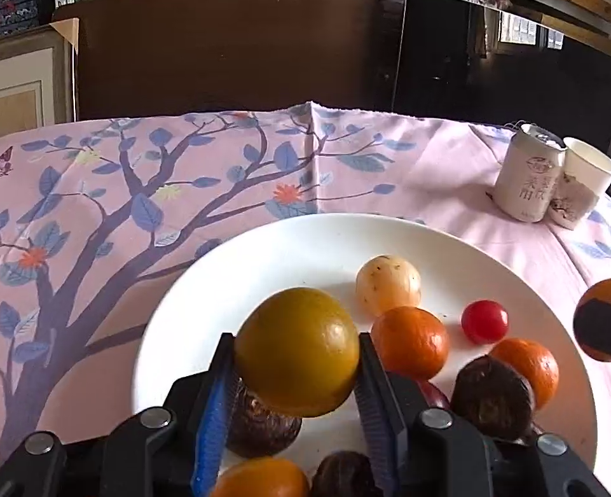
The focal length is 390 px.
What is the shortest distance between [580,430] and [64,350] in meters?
0.307

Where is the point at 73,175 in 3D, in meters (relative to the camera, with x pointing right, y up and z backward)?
(-0.231, 0.073, -0.337)

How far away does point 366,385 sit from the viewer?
3.82 inches

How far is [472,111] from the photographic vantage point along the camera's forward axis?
1.036m

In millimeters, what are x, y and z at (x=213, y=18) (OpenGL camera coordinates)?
(-232, 589, -857)

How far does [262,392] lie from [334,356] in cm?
2.3

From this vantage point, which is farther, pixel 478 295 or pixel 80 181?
pixel 80 181

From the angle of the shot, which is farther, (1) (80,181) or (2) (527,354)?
(1) (80,181)

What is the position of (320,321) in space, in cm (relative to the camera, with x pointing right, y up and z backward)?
(0.4, -1.9, -10.4)

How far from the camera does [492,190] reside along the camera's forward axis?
395 millimetres

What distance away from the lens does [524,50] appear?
93.7cm

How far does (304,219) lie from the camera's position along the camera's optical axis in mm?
270

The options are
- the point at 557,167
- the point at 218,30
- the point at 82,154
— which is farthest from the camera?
the point at 218,30

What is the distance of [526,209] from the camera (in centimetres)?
35.4

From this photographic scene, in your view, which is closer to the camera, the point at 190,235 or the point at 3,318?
the point at 3,318

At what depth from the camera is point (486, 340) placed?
0.222 meters

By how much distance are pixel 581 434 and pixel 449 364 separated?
0.316 ft

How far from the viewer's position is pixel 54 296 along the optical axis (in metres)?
0.231

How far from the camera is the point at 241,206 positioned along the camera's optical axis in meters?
0.334

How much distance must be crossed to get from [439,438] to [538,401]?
0.145m

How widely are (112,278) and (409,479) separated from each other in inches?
9.52

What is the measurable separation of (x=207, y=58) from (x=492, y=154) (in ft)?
2.495

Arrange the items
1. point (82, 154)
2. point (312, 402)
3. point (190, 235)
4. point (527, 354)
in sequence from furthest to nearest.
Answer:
point (82, 154), point (190, 235), point (527, 354), point (312, 402)
